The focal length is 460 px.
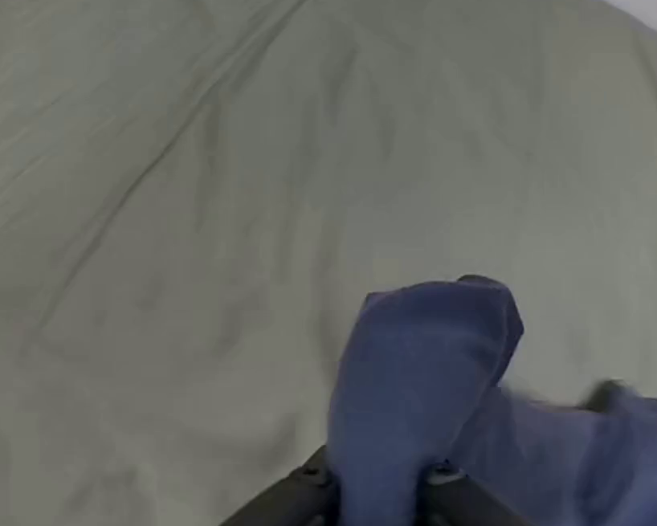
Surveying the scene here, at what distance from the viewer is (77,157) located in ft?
0.991

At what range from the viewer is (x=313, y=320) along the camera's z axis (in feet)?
0.876

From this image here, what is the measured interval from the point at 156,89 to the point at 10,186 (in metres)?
0.144

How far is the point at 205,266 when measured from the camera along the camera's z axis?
0.898 ft

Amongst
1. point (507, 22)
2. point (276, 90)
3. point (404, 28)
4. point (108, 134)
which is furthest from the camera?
point (507, 22)

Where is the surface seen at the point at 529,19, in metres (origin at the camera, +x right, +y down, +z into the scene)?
(0.307, -0.383, 0.601)

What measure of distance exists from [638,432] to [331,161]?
291mm

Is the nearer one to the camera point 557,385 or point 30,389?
point 30,389

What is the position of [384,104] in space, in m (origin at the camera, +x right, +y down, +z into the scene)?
(0.048, -0.142, 0.391)

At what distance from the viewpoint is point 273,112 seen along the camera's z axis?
358 mm

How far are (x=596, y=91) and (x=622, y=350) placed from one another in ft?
1.298

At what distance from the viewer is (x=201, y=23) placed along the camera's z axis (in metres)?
0.420

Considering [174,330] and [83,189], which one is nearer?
[174,330]

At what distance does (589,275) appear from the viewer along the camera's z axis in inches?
12.93

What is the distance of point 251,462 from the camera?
0.218 m

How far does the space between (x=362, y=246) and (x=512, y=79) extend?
32.1 centimetres

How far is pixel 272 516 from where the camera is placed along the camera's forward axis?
79mm

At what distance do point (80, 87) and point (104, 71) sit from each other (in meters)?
0.028

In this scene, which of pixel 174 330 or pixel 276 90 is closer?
pixel 174 330

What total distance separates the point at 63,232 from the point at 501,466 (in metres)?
0.304

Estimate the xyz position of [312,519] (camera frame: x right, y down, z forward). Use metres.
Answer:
(-0.004, 0.050, 0.081)

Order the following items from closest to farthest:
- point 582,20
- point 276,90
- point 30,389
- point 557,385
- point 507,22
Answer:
1. point 30,389
2. point 557,385
3. point 276,90
4. point 507,22
5. point 582,20

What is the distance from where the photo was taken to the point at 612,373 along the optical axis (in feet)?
0.928
